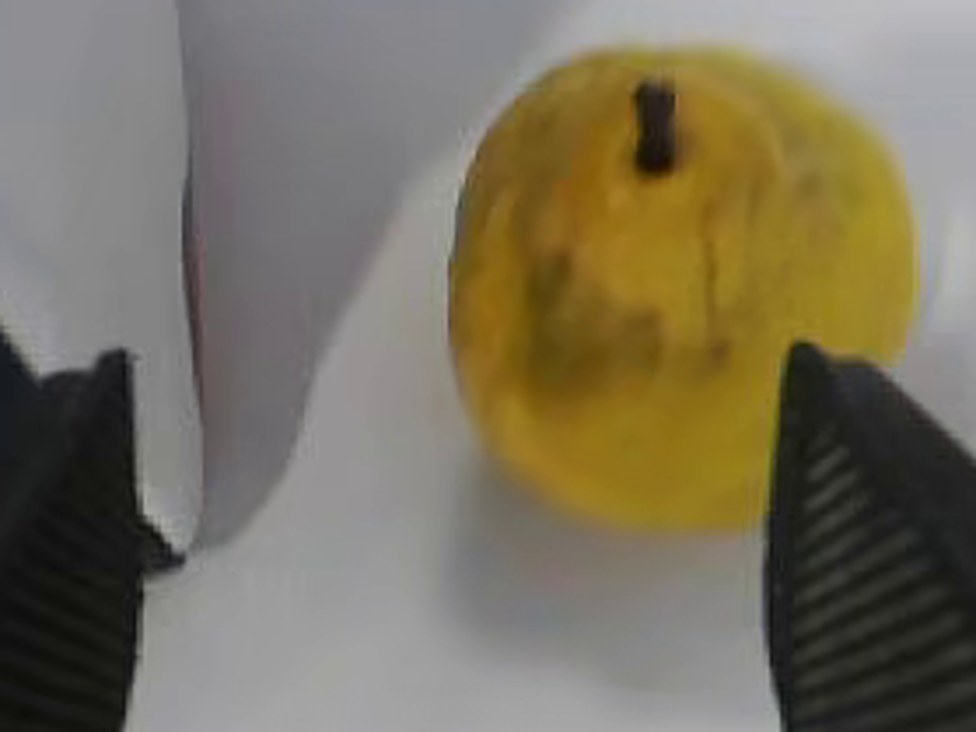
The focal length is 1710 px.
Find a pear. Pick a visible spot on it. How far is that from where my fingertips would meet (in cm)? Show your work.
Where the fingertips would meet: at (450, 474), depth ≈ 12.1 cm
Pear: at (676, 278), depth ≈ 21.2 cm
Forward = object depth − fingertip depth = 21.2 − 12.1 = 9.1 cm
Right of the fingertips ≈ 2.7 cm
Down from the fingertips ≈ -0.5 cm
Straight-line distance = √(forward² + right² + down²) = √(9.1² + 2.7² + (-0.5)²) = 9.5 cm
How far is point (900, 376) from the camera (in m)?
0.288
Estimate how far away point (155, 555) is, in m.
0.254
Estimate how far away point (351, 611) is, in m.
0.260
